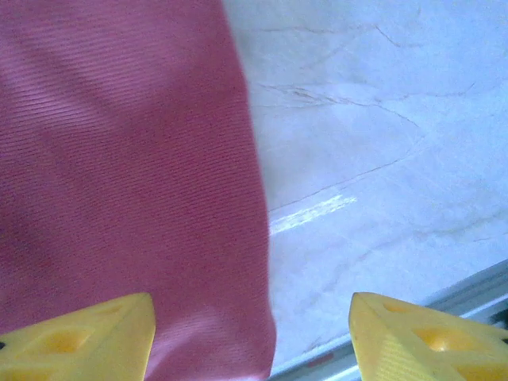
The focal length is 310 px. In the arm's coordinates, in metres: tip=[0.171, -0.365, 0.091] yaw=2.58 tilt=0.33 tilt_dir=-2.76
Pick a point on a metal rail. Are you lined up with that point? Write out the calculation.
Metal rail: at (479, 298)
Going straight down, the gripper lands at: (223, 233)
Offset right in the image ≈ 0.165 m
Offset up in the image ≈ -0.056 m
Image right, in the arm's axes = (cos(yaw), sin(yaw)) = (cos(2.58), sin(2.58)) = (-0.846, 0.533)
Image up, in the arm's axes = (-sin(yaw), cos(yaw)) = (-0.533, -0.846)
Move = offset right × image right + offset up × image up = 0.165 × (-0.846, 0.533) + (-0.056) × (-0.533, -0.846) = (-0.110, 0.135) m
Target = tip + move = (0.171, -0.365) + (-0.110, 0.135) = (0.061, -0.230) m
Length of the move = √((-0.110)² + 0.135²) = 0.174 m
Lined up (within 0.02 m)? 0.174 ≥ 0.02, so no
